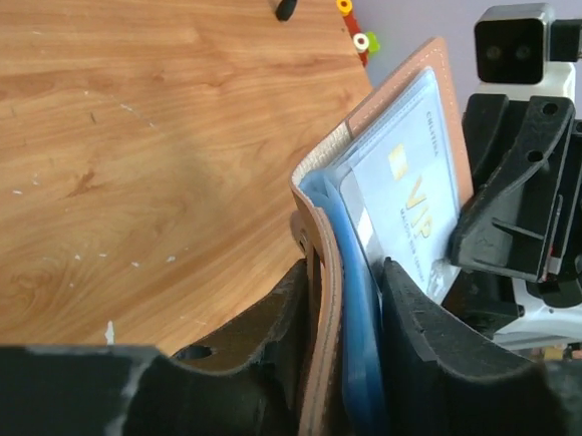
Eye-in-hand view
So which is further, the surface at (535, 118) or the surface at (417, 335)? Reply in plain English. The surface at (535, 118) is further.
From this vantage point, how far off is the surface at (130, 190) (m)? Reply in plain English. It's 0.302 metres away.
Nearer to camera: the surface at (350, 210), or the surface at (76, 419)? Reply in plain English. That would be the surface at (76, 419).
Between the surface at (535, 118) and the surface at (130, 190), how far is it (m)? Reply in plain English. Approximately 0.251 metres.
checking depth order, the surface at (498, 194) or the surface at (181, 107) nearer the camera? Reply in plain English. The surface at (498, 194) is closer to the camera.
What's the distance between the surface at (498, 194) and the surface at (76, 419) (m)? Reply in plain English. I get 0.192 metres.
